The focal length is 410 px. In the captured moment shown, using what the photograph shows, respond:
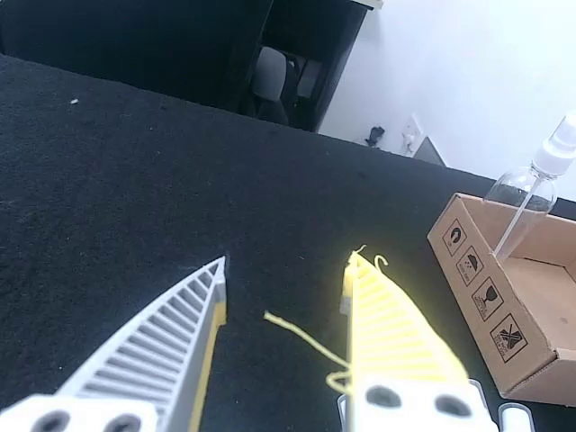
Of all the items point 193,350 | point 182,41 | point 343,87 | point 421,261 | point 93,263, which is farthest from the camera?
point 343,87

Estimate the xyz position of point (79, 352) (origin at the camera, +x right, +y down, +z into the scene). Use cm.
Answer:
(-10.0, 7.2, 20.8)

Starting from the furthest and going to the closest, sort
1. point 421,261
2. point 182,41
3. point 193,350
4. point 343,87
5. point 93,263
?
point 343,87 > point 182,41 > point 421,261 > point 93,263 > point 193,350

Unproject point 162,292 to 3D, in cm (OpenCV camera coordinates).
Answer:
(-6.9, 4.9, 24.7)

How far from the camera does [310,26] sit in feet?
4.946

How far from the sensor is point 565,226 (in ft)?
1.163

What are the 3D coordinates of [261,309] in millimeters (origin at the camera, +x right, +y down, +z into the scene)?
(-10, 62, 258)

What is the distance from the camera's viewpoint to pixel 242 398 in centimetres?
21.2

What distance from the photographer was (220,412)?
0.668 feet

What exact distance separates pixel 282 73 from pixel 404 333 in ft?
2.626

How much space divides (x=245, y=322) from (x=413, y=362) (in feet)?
0.556

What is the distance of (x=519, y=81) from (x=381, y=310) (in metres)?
1.163

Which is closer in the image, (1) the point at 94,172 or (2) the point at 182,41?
(1) the point at 94,172

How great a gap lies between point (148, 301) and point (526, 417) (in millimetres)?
223

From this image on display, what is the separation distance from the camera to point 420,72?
1.478 m

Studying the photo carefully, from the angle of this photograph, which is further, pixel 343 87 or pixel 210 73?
pixel 343 87

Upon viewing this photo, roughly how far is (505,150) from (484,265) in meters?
0.931

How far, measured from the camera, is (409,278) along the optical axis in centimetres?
31.7

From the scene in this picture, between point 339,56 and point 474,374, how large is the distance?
149.9 cm

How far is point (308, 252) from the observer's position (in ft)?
1.018

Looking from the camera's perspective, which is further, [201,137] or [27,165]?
[201,137]

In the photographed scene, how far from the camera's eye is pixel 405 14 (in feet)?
4.824

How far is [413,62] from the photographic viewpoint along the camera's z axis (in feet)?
5.019
